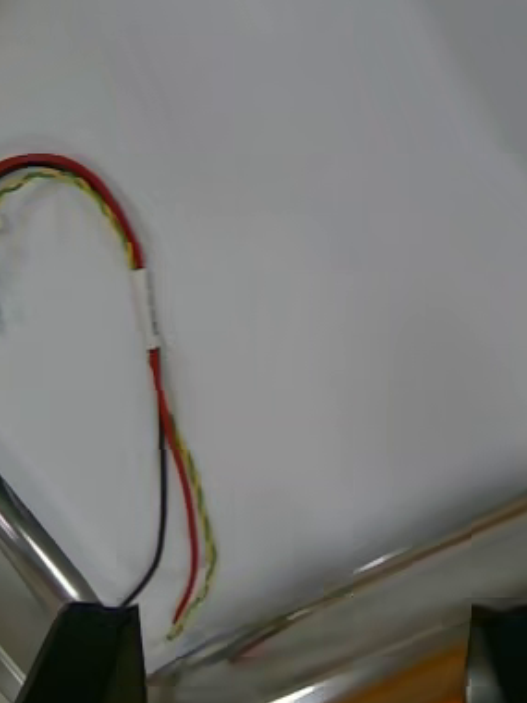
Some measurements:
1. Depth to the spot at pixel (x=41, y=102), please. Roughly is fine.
19cm.
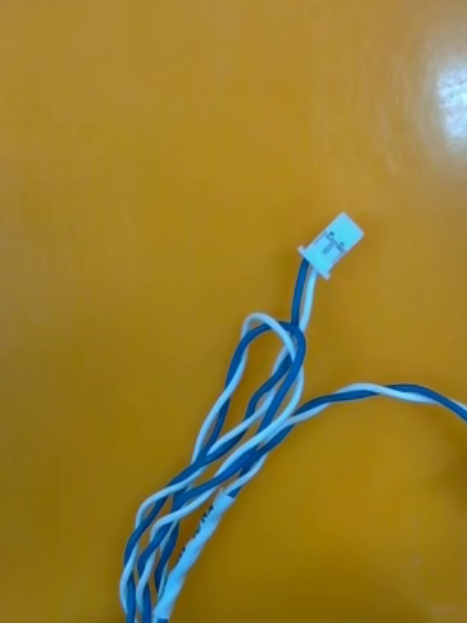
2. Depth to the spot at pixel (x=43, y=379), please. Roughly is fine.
9cm.
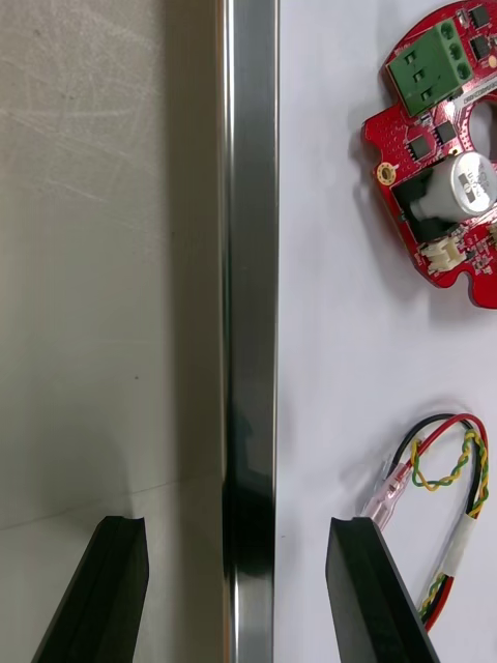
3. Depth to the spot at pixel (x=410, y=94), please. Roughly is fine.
11cm.
